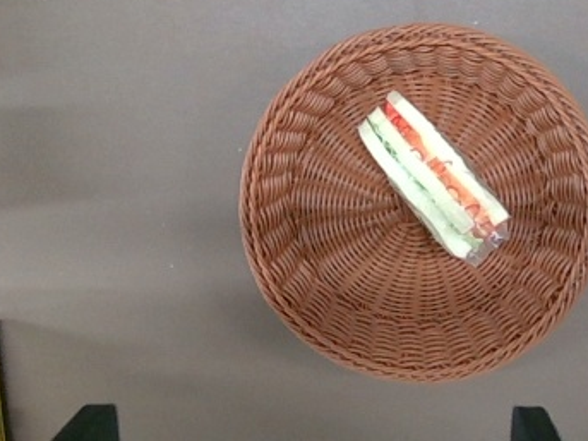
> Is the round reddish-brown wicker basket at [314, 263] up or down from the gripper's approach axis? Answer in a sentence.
For pointing at the round reddish-brown wicker basket at [314, 263], the required vertical shift in the tool frame is down.
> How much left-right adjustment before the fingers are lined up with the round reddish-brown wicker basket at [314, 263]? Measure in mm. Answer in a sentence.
Compared with the fingertips, the round reddish-brown wicker basket at [314, 263] sits off to the side by 34mm to the left.
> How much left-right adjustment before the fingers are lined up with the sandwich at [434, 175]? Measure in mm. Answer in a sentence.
Compared with the fingertips, the sandwich at [434, 175] sits off to the side by 61mm to the right.
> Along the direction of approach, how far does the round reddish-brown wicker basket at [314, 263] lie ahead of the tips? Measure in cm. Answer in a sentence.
The along-axis distance from the fingertips to the round reddish-brown wicker basket at [314, 263] works out to 42.0cm.
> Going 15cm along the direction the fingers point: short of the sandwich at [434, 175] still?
Yep
